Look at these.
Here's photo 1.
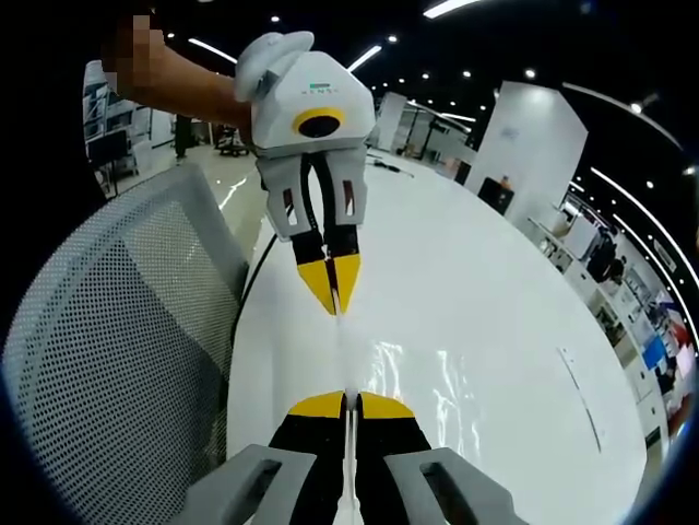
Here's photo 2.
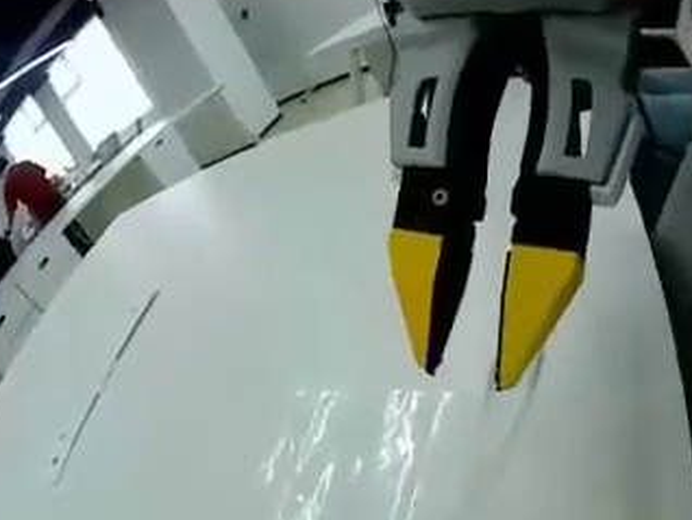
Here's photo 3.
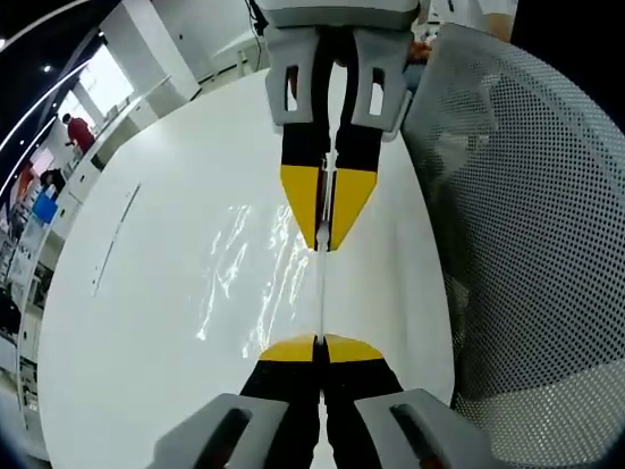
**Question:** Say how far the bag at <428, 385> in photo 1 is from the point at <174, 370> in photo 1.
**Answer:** Straight line: 0.252 m.

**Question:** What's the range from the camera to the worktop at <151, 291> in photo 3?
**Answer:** Roughly 0.283 m.

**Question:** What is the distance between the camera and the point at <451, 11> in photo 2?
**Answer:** Around 0.145 m.

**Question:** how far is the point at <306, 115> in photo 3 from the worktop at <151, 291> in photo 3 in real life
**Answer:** Roughly 0.317 m.

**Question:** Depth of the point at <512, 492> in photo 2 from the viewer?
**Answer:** Somewhere near 0.198 m.

